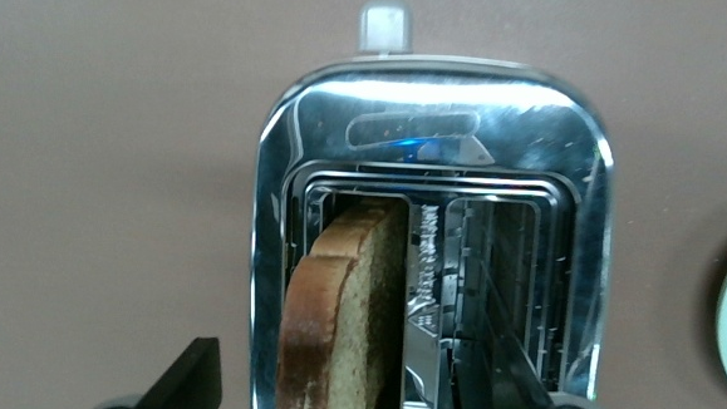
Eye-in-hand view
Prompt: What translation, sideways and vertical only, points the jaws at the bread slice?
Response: Left by 6 mm, up by 12 mm.

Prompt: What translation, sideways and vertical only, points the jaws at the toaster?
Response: Right by 52 mm, up by 64 mm.

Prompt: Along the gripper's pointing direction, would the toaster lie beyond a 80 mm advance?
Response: No.

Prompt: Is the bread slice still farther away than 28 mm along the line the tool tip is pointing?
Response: No.

